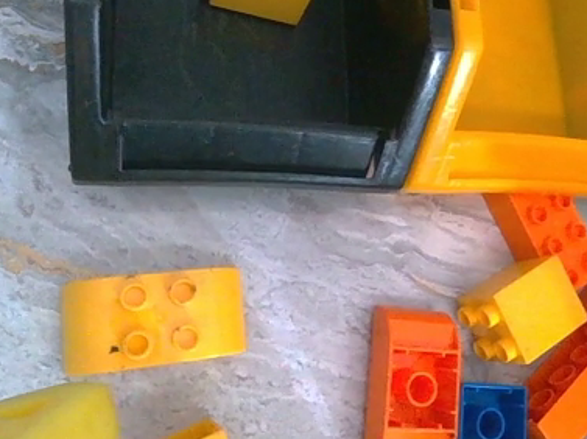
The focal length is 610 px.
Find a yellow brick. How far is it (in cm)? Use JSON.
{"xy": [525, 310], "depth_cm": 25.2}
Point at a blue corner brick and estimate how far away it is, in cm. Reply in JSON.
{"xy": [494, 408], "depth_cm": 24.7}
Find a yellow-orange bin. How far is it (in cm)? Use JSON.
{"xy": [576, 73], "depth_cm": 31.4}
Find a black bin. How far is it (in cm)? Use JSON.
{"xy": [189, 89], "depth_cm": 24.8}
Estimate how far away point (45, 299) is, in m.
0.215
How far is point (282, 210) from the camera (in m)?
0.255
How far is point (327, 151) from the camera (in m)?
0.227
